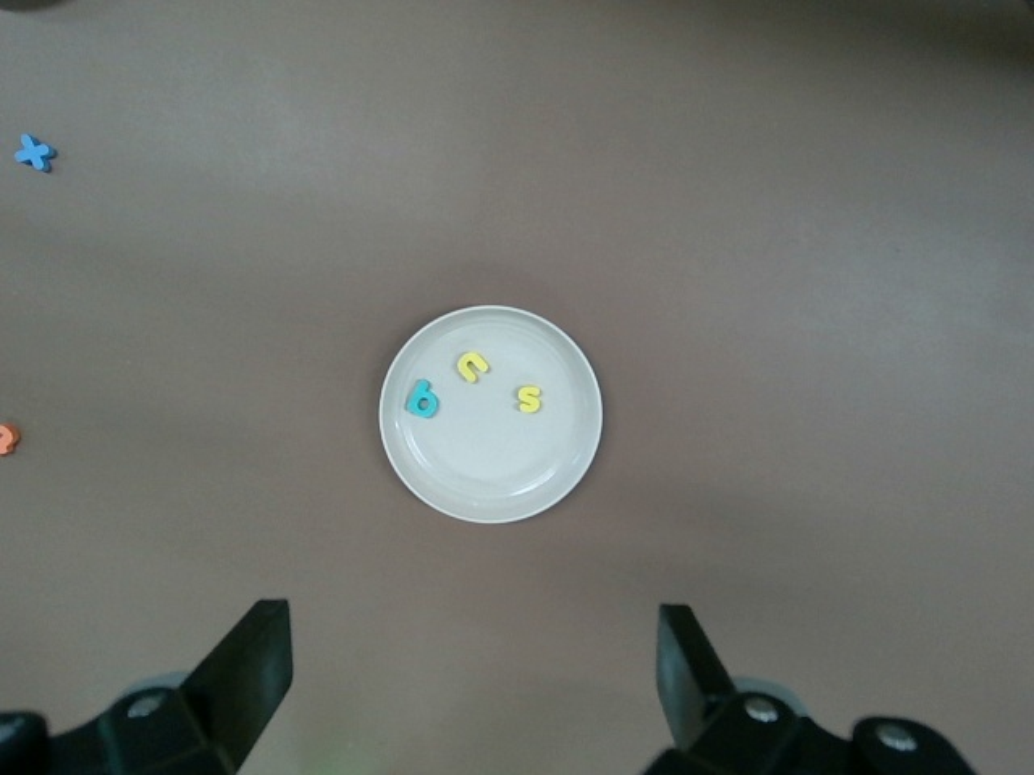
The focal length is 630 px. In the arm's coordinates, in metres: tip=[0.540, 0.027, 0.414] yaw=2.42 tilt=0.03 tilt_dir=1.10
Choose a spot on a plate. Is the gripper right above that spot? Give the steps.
Plate: pixel (490, 396)
Where the gripper would land: (502, 391)
Gap right in the picture ≈ -0.011 m
Gap up in the picture ≈ -0.004 m
Picture right, in the arm's axes = (cos(yaw), sin(yaw)) = (cos(2.42), sin(2.42)) = (-0.751, 0.661)
Picture up, in the arm's axes = (-sin(yaw), cos(yaw)) = (-0.661, -0.751)
Move = gap right · picture right + gap up · picture up = -0.011 · (-0.751, 0.661) + (-0.004) · (-0.661, -0.751) = (0.011, -0.004) m
New position = tip + move = (0.540, 0.027) + (0.011, -0.004) = (0.551, 0.023) m
Length of the move = √(0.011² + (-0.004)²) = 0.012 m
Lined up (within 0.02 m)? 0.012 < 0.02, so yes
